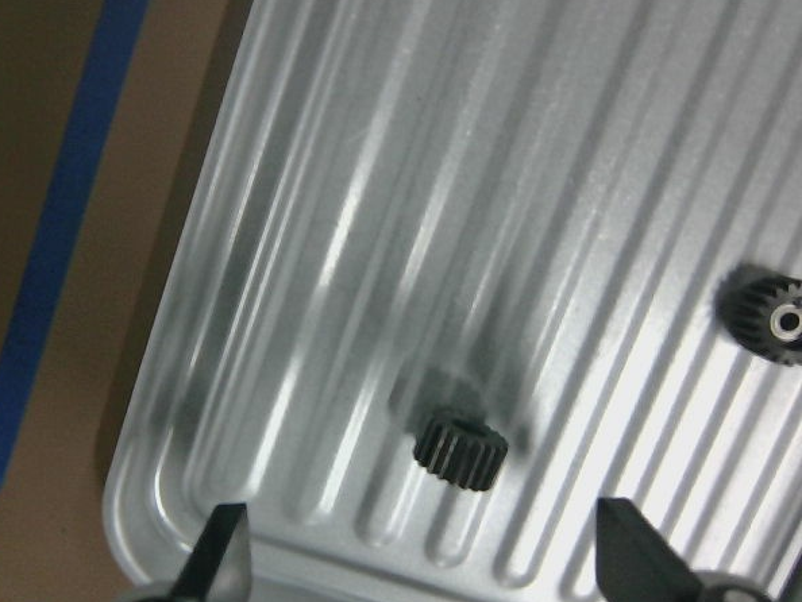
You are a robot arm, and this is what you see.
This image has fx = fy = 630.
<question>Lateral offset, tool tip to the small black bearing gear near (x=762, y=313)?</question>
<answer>Right: 8.3 cm.</answer>
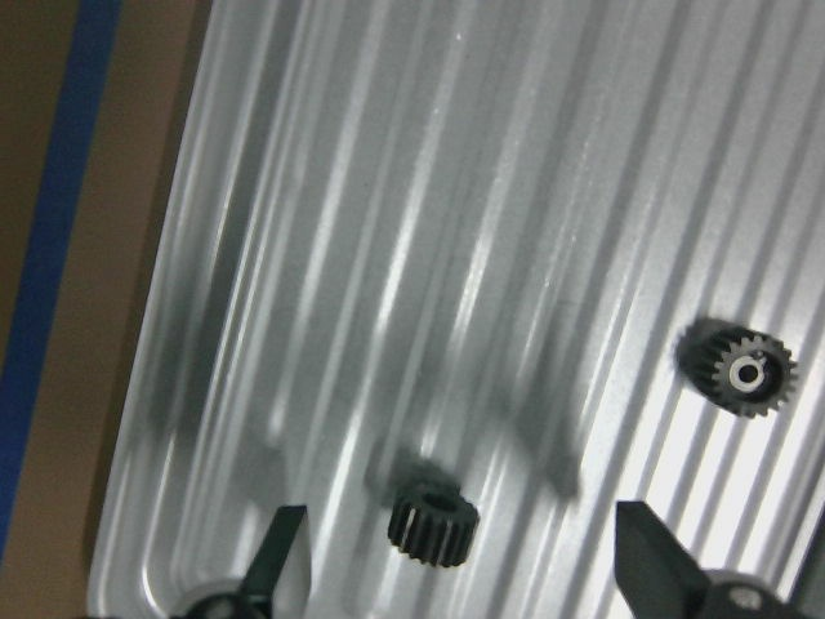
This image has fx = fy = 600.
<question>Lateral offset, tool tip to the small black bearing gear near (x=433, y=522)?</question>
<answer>Left: 0.7 cm.</answer>
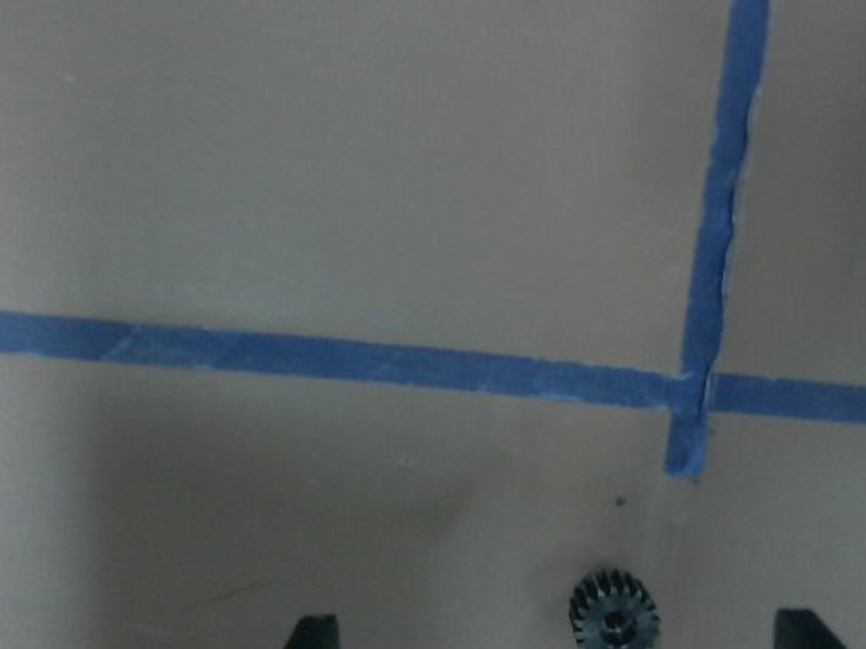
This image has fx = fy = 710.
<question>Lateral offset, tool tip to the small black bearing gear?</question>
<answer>Right: 1.7 cm.</answer>
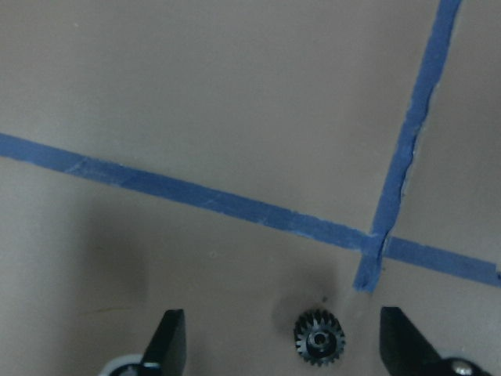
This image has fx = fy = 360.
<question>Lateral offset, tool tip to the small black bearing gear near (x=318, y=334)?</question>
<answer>Right: 1.7 cm.</answer>
